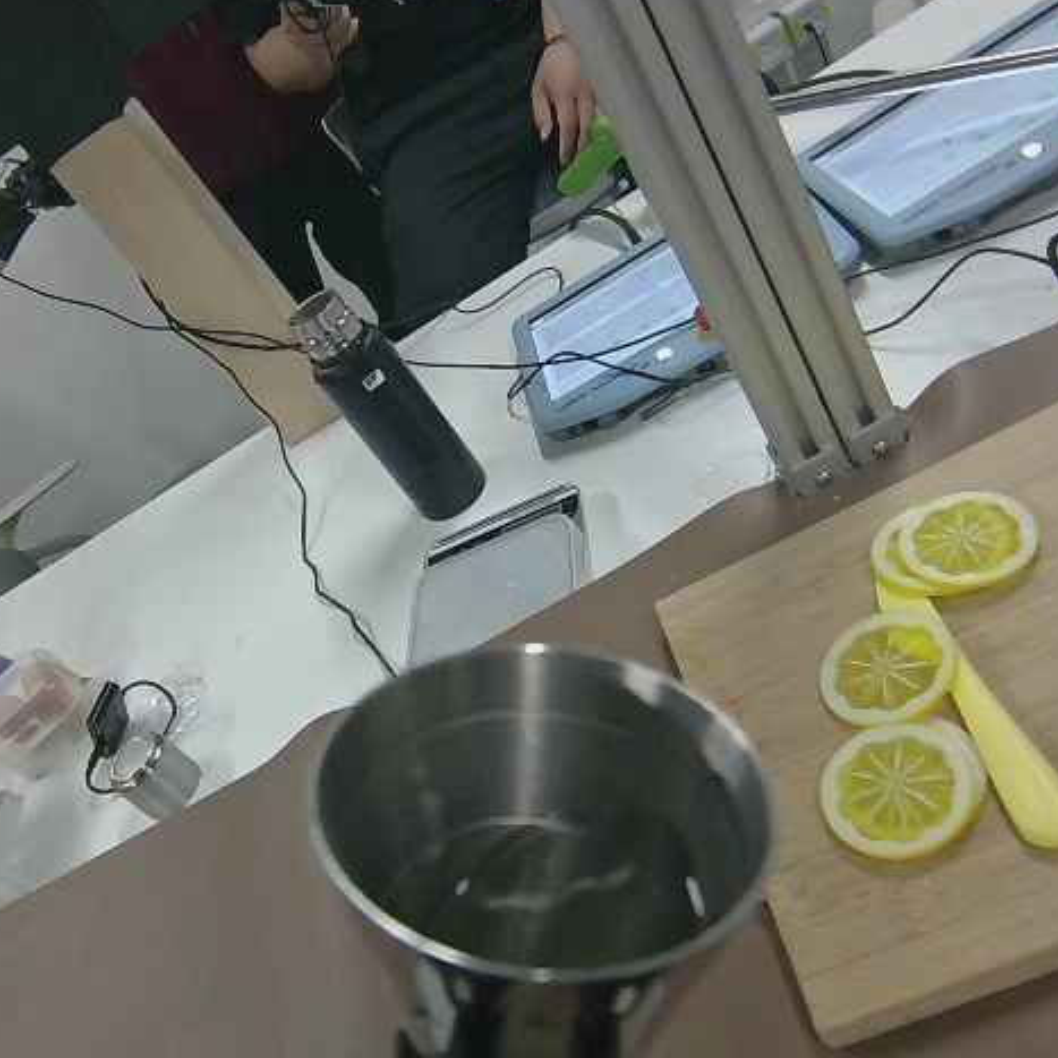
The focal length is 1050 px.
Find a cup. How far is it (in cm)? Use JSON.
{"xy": [542, 821], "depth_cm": 23.7}
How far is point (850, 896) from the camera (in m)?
0.403
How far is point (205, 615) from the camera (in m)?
1.083
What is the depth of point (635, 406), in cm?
91.3
